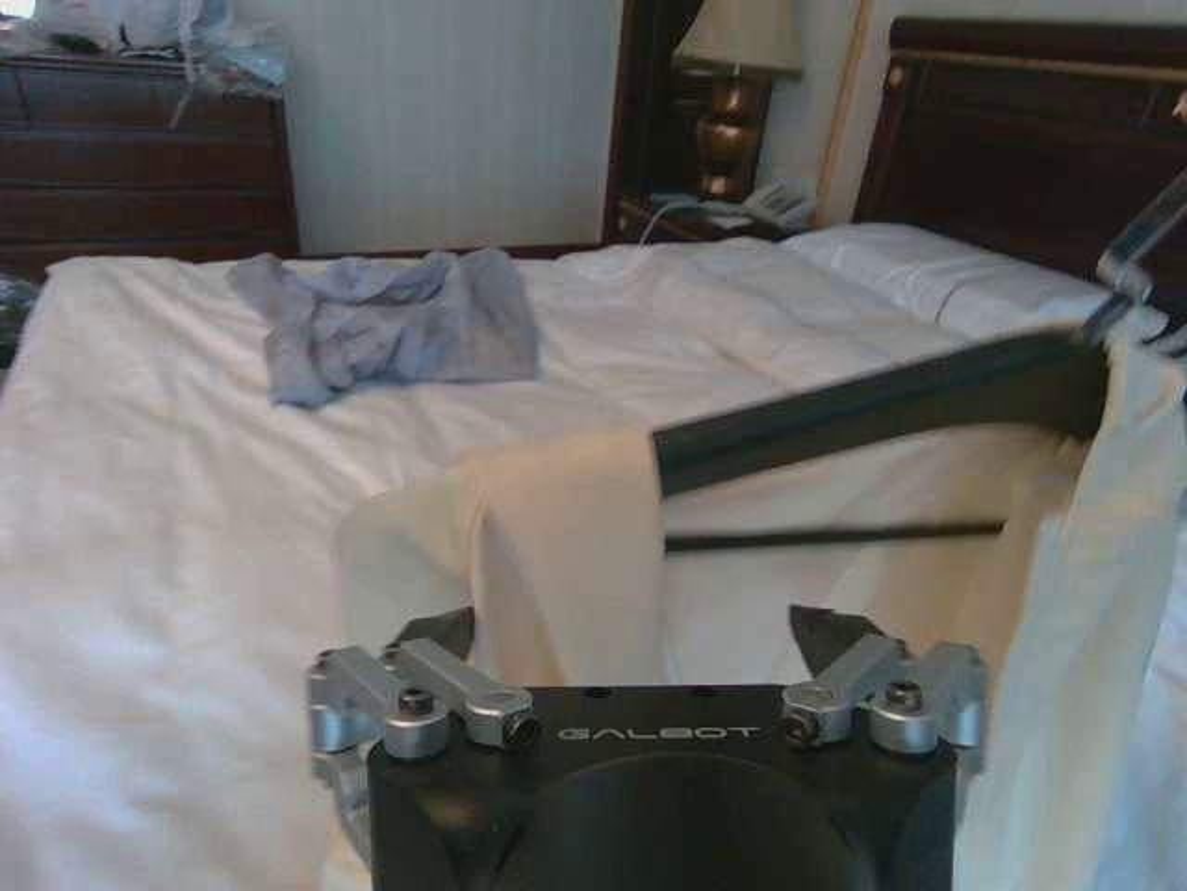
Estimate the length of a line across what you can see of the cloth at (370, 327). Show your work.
True size ≈ 42.5 cm
Opposite edges: (271, 330), (532, 324)
Size in pixels = sqrt((532 - 271)^2 + (330 - 324)^2) = 261 px
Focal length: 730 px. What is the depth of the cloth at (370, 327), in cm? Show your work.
Distance from the camera = focal length * true size / size in pixels = 730 * 42.5 / 261 = 118.9 cm
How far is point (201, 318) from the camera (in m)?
1.204
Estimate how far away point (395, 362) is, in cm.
105.4
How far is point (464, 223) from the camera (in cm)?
359.4
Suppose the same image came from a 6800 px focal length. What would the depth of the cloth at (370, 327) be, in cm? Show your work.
Distance from the camera = focal length * true size / size in pixels = 6800 * 42.5 / 261 = 1107.3 cm
